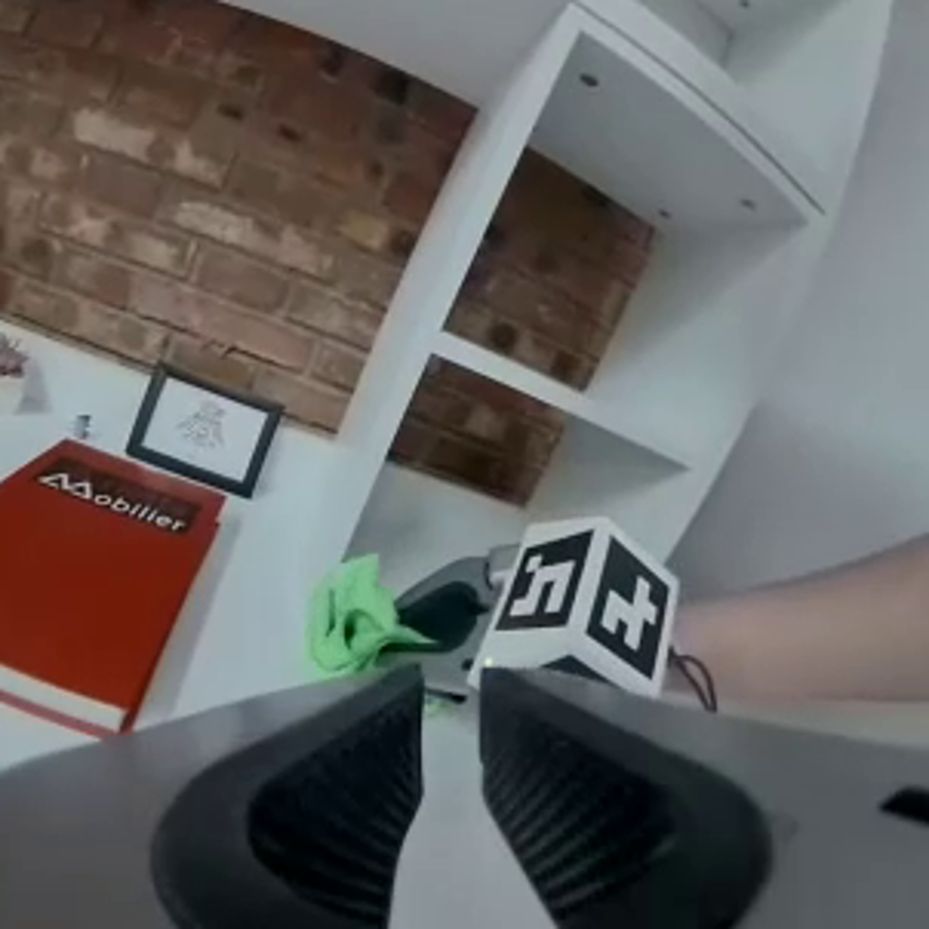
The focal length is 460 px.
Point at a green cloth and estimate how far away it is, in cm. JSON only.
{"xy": [352, 616], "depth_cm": 29.8}
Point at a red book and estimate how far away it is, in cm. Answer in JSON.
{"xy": [44, 601], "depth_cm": 21.6}
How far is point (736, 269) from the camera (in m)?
0.397
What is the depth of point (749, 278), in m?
0.380
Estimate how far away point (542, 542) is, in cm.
23.6
